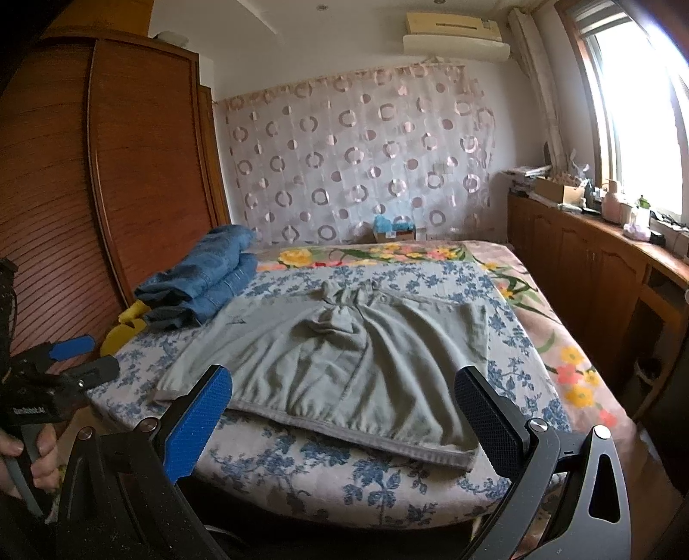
The point at (349,449) — depth? Measure in mm. No need to be exact. Digits only.
=> 158
distance camera the point at (447,290)
Measure in mm. No need to be exact. Digits only.
=> 320
Say the depth of the point at (165,258). Measure in mm. No need to be exact. Digits only.
=> 1027
